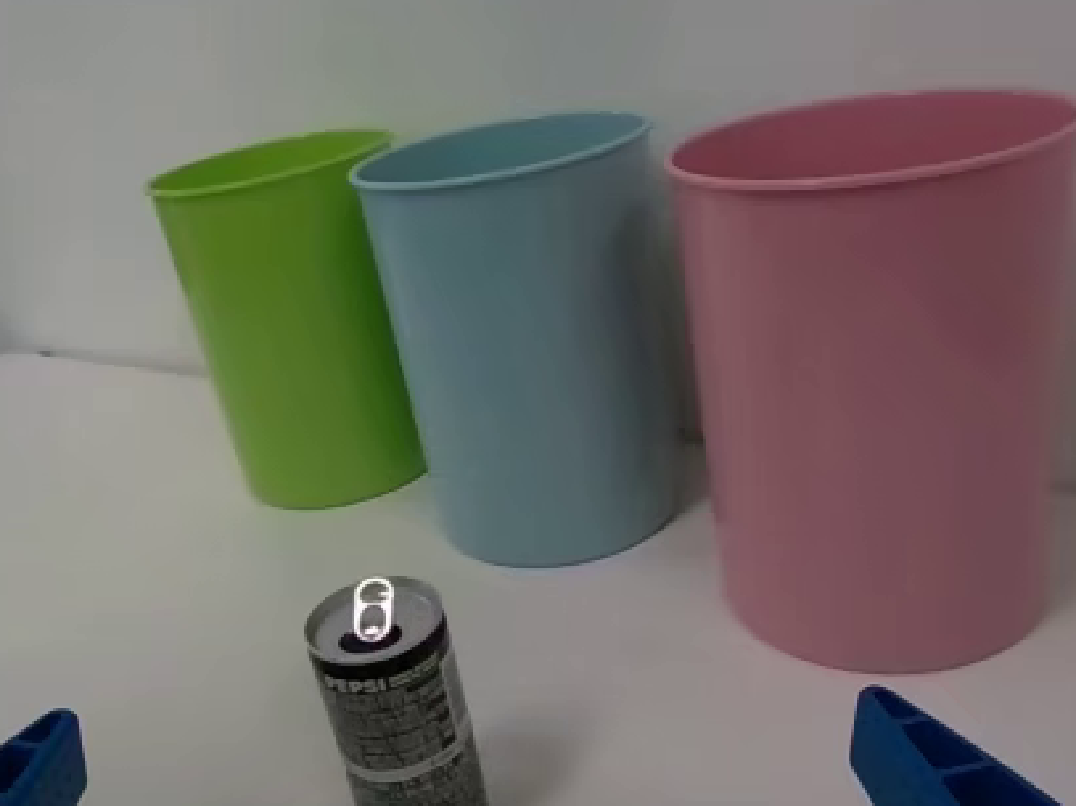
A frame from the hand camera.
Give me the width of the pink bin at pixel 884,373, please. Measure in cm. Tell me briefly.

Looks like 14.3 centimeters.

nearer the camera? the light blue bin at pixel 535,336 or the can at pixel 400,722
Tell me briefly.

Looks like the can.

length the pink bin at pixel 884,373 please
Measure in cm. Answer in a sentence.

It comes to about 26.8 centimeters.

